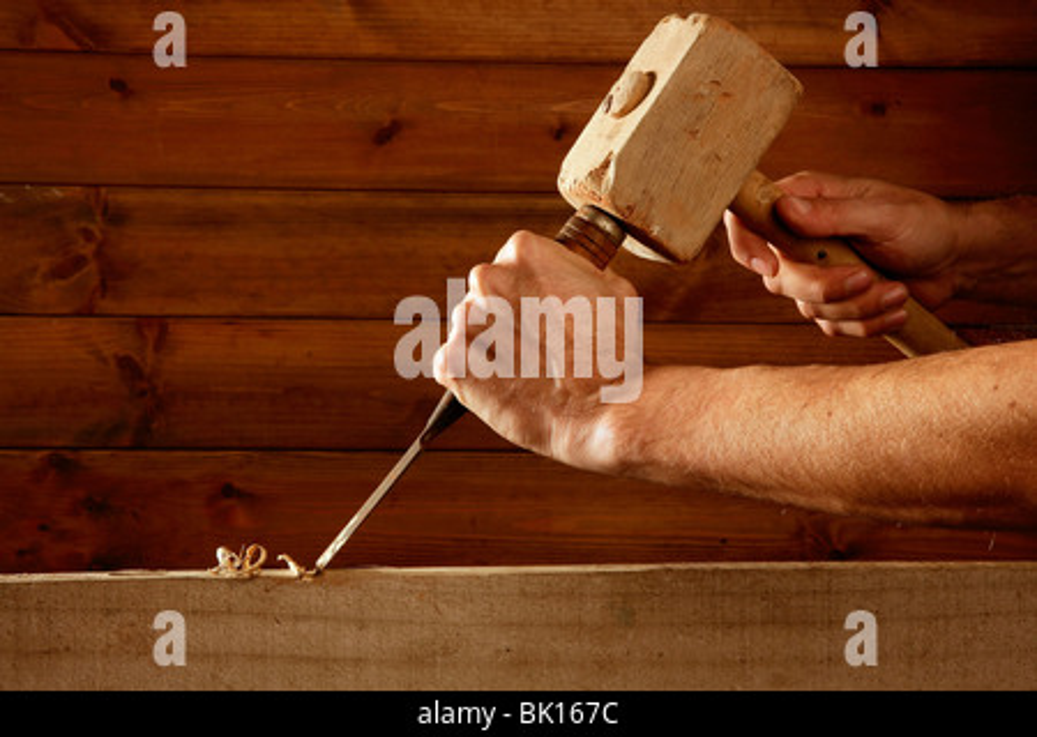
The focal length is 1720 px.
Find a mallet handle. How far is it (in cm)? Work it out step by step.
Location: (837, 254)
Endpoints: (738, 192), (959, 348)
Span in the image = √((959 − 738)² + (348 − 192)²) = 271 px
Actual span ≈ 15.7 cm
Distance = focal length × actual span ÷ span in the image = 1720 × 15.7 ÷ 271 = 99.6 cm
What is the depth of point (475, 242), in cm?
131.7
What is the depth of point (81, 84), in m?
1.294
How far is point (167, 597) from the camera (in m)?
0.828
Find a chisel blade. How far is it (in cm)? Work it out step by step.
Location: (397, 473)
Endpoints: (314, 574), (455, 397)
Span in the image = √((455 − 314)² + (574 − 397)²) = 226 px
Actual span ≈ 11.9 cm
Distance = focal length × actual span ÷ span in the image = 1720 × 11.9 ÷ 226 = 90.6 cm
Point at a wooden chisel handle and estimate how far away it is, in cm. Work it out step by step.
Location: (581, 242)
Endpoints: (422, 445), (609, 215)
Span in the image = √((609 − 422)² + (445 − 215)²) = 296 px
Actual span ≈ 15.5 cm
Distance = focal length × actual span ÷ span in the image = 1720 × 15.5 ÷ 296 = 90.1 cm
